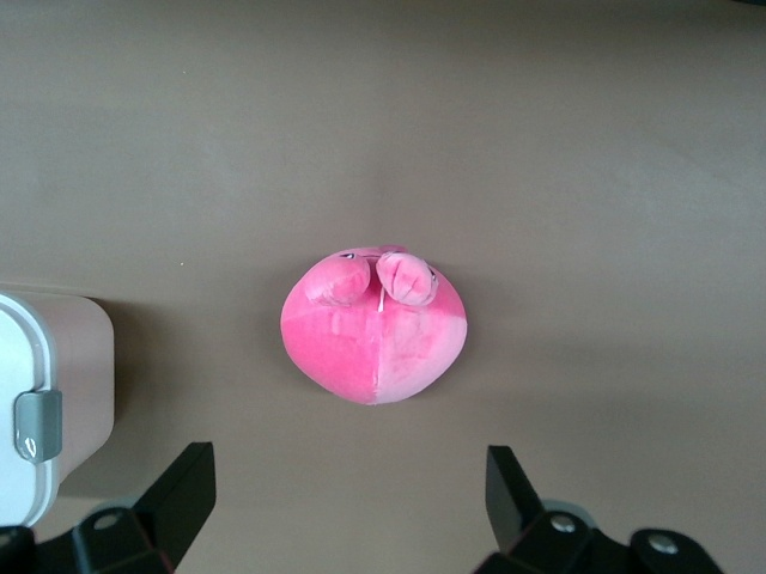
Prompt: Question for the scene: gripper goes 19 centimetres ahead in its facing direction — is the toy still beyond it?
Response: yes

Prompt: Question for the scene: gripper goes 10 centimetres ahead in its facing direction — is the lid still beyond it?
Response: yes

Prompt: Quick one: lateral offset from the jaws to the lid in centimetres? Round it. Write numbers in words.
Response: left: thirty-one centimetres

